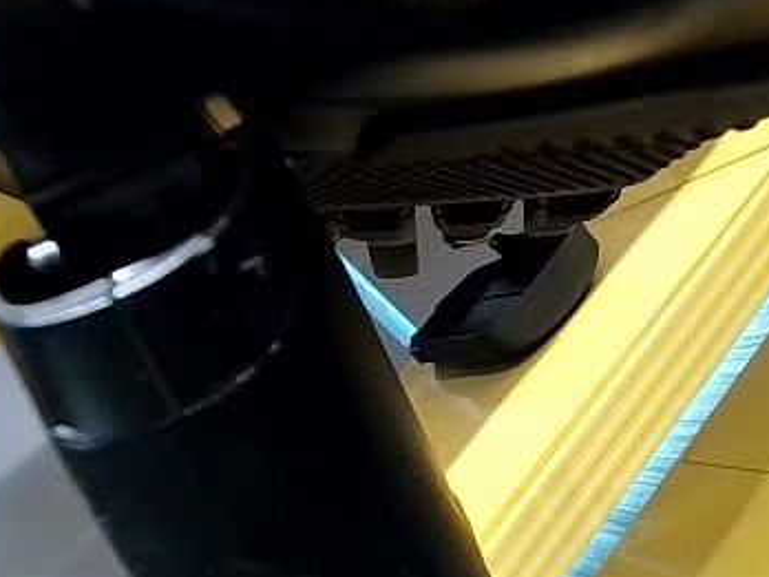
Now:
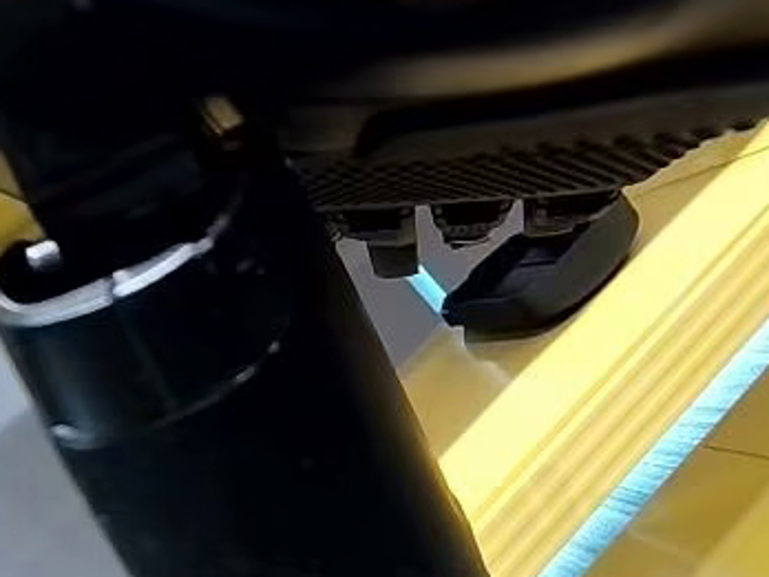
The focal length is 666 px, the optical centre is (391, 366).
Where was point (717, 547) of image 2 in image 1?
[707, 564]
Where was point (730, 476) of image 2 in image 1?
[713, 490]
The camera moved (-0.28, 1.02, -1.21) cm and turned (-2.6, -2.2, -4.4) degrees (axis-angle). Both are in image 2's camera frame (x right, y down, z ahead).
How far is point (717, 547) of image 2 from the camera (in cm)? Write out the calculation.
In image 1: (707, 564)
Lens distortion: small
Corrected for the turn = (707, 564) rotated by (2.6, 2.2, 4.4) degrees = (719, 560)
Disparity in y = 560 - 547 = 13 px
Pixels from centre = 560 - 366 = 194 px
Depth = (focal length * move down - pixels from centre * move ahead) / disparity = (666 * 1.02 - 194 * (-1.21)) / 13 = (679.32 - (-234.74)) / 13 = 914.06 / 13 = 70.3 cm
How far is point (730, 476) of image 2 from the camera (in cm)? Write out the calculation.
In image 1: (713, 490)
Lens distortion: small
Corrected for the turn = (713, 490) rotated by (2.6, 2.2, 4.4) degrees = (733, 487)
Disparity in y = 487 - 476 = 11 px
Pixels from centre = 487 - 366 = 121 px
Depth = (focal length * move down - pixels from centre * move ahead) / disparity = (666 * 1.02 - 121 * (-1.21)) / 11 = (679.32 - (-146.41)) / 11 = 825.73 / 11 = 75.1 cm
